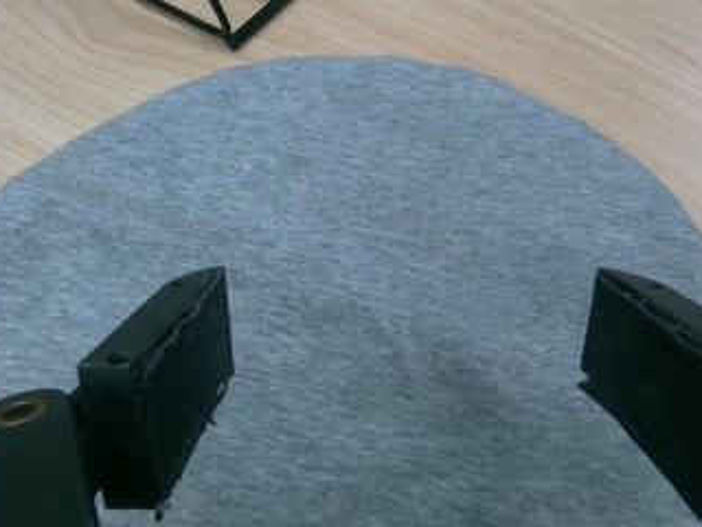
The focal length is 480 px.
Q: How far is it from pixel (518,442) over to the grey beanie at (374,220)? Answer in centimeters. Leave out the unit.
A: 7.5
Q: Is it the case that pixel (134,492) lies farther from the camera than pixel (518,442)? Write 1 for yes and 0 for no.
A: 0
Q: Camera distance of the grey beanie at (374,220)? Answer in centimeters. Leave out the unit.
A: 15.0
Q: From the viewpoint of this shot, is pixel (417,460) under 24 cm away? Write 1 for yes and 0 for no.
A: 1
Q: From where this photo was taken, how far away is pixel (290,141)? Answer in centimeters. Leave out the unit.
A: 16.1
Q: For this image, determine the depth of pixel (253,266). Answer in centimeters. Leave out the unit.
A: 14.1
